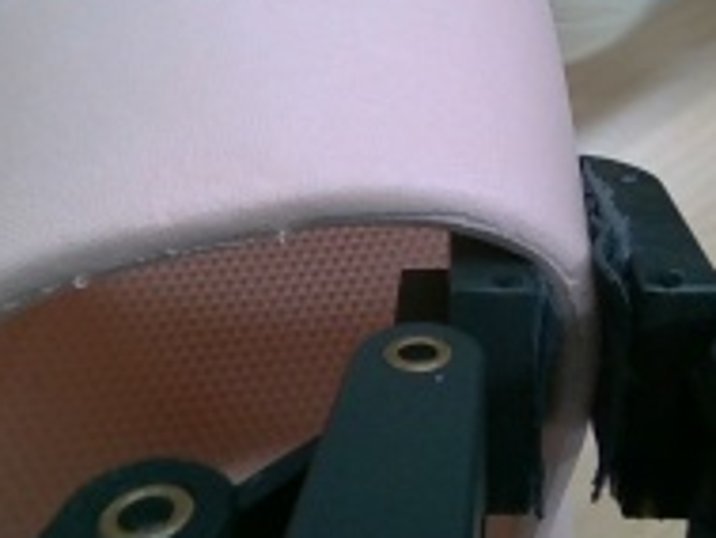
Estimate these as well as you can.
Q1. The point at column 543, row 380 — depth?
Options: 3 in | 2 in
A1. 3 in

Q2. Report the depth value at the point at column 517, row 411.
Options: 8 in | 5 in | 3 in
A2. 3 in

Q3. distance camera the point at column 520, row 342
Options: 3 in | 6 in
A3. 3 in

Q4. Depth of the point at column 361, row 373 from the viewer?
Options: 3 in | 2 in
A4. 3 in

